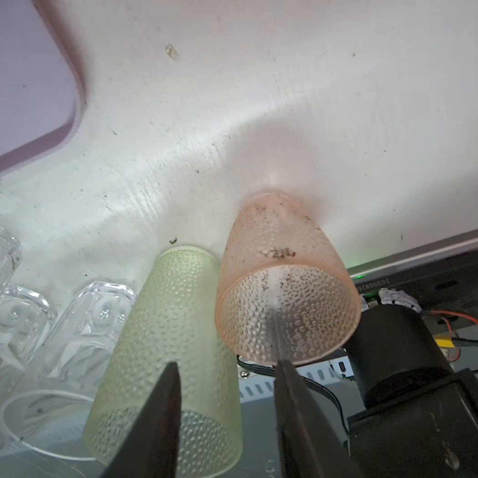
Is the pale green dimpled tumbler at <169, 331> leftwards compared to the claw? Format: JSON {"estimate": true}
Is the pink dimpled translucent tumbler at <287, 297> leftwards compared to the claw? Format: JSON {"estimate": false}
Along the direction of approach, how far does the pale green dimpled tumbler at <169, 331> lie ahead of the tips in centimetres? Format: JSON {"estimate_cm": 5.7}
